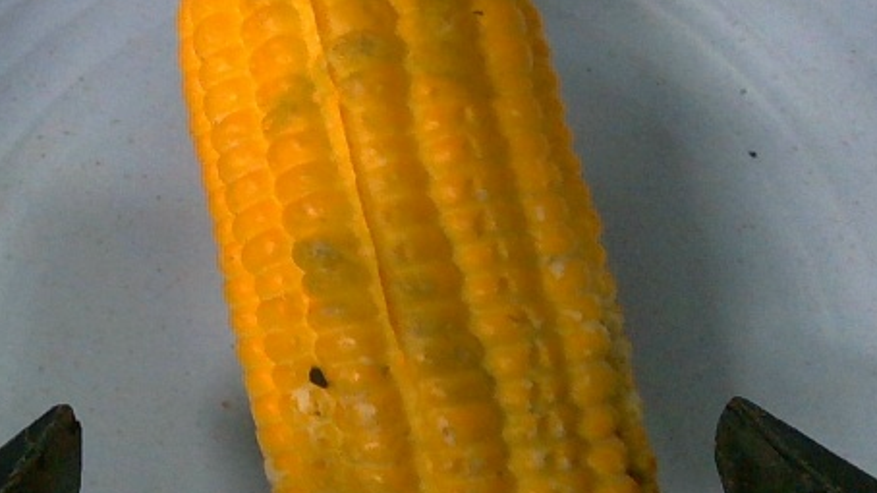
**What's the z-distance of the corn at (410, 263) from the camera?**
around 0.084 m

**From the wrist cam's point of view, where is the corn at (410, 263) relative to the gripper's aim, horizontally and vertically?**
0.001 m to the right, 0.026 m up

